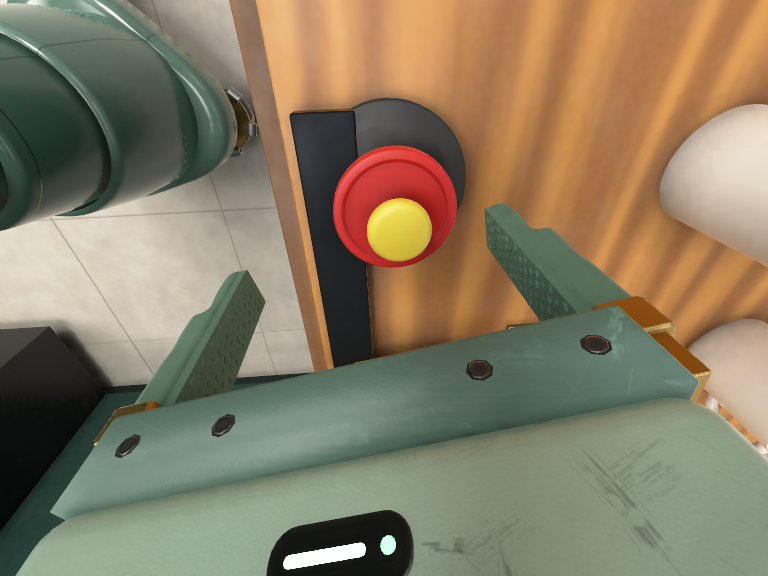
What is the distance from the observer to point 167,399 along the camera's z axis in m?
0.093

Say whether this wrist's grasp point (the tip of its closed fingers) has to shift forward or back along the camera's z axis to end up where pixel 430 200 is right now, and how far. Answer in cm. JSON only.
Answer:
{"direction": "forward", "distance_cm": 3.5}

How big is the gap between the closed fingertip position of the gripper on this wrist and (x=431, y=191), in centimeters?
6.2

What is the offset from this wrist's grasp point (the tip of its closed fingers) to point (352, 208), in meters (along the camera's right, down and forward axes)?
(-0.011, -0.032, 0.034)

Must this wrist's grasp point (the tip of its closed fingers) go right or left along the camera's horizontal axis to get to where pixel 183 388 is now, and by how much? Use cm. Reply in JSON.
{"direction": "left", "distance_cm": 5.2}

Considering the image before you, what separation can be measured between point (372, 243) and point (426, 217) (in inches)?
1.20

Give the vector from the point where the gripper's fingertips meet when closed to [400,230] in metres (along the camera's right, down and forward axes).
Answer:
(0.016, -0.015, 0.013)

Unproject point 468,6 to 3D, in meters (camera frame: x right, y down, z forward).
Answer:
(0.048, -0.159, 0.183)

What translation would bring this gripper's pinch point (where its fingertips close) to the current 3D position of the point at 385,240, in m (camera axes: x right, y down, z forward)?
(0.008, -0.010, 0.015)

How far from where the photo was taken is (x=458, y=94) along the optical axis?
207 millimetres

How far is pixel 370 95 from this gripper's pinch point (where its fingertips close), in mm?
119

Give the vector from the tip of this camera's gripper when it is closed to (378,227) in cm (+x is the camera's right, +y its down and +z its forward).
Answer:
(0.5, -1.6, 1.1)

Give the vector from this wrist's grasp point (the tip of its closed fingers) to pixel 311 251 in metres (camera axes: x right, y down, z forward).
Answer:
(-0.052, -0.016, 0.112)

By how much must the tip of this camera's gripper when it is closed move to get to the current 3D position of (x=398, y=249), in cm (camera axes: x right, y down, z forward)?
(1.5, -0.6, 1.9)

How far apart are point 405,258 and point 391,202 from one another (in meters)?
0.031

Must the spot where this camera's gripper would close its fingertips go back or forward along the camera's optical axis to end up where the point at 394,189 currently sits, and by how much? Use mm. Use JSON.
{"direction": "forward", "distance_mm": 30}

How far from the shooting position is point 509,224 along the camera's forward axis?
12.4 cm

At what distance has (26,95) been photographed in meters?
0.450

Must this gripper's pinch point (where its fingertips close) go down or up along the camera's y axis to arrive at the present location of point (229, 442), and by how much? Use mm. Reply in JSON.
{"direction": "down", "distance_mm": 43}

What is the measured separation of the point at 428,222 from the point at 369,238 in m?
0.031
